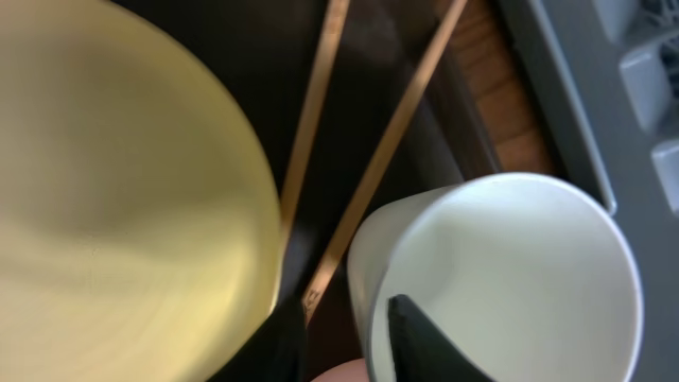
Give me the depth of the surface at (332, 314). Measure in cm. 16.2 cm
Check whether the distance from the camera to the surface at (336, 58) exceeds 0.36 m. no
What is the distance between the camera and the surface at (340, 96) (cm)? 16.4 cm
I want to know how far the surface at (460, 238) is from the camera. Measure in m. 0.140 m
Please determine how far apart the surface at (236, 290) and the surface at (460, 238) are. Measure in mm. 96 mm
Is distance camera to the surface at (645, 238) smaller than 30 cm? yes
